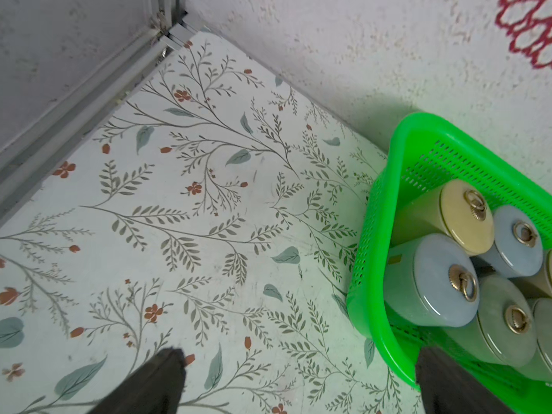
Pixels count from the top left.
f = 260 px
[request] If this photo were cropped to just its left half, would most of the tea canister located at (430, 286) survive the crop?
[reply] No.
[request] To blur out the tea canister for privacy, which half of the image should I blur, left or right?
[reply] Right.
